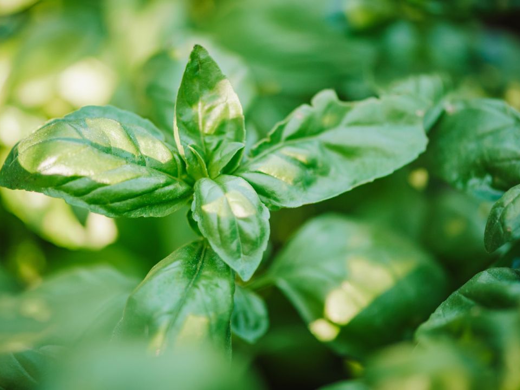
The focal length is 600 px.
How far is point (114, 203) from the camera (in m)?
0.166
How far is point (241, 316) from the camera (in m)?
0.194
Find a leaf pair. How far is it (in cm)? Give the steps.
Position in the image: (215, 160)
Edges: (0, 170), (423, 146)
Size in pixels = √((423 - 0)² + (170 - 146)²) = 424 px
Physical size ≈ 12.5 cm
Depth = focal length · physical size / size in pixels = 600 · 12.5 / 424 = 17.7 cm
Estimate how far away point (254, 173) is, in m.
0.181
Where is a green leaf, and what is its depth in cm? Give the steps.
Position in the image: (99, 165)
Edges: (11, 151), (183, 177)
Size in pixels = √((183 - 11)² + (177 - 151)²) = 174 px
Physical size ≈ 4.8 cm
Depth = focal length · physical size / size in pixels = 600 · 4.8 / 174 = 16.6 cm
